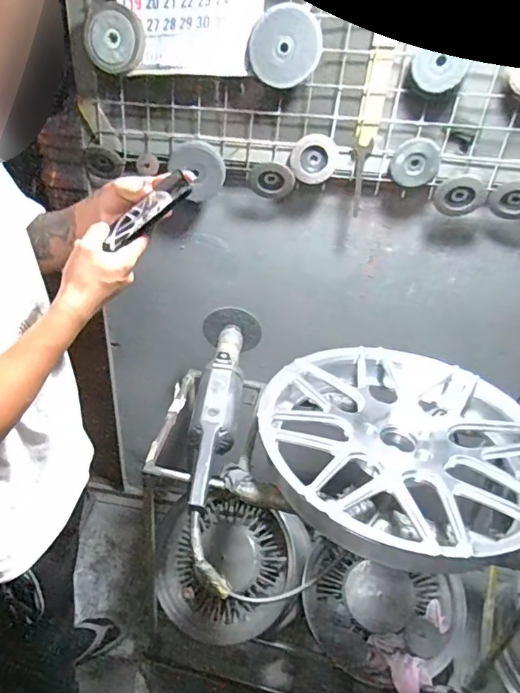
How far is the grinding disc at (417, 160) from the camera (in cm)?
95.6
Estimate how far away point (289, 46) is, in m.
0.86
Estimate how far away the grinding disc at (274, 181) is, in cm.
102.9
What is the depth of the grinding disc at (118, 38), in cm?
92.2
